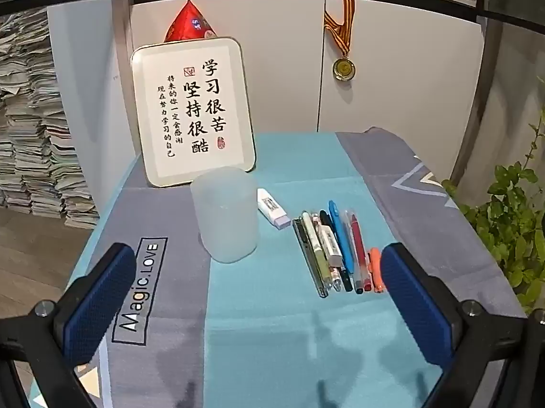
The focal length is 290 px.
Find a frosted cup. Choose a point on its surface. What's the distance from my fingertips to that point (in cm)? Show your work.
Where the fingertips would meet: pixel (261, 238), depth ≈ 13.1 cm
Frosted cup: pixel (224, 193), depth ≈ 34.9 cm
Ahead = object depth − fingertip depth = 34.9 − 13.1 = 21.8 cm
Right of the fingertips ≈ -4.4 cm
Down from the fingertips ≈ 0.3 cm
Straight-line distance = √(ahead² + right² + down²) = √(21.8² + (-4.4)² + 0.3²) = 22.2 cm
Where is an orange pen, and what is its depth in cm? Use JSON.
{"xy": [372, 260], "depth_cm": 33.4}
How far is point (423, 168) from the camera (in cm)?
51.9
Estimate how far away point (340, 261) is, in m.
0.329
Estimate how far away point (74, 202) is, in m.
1.033
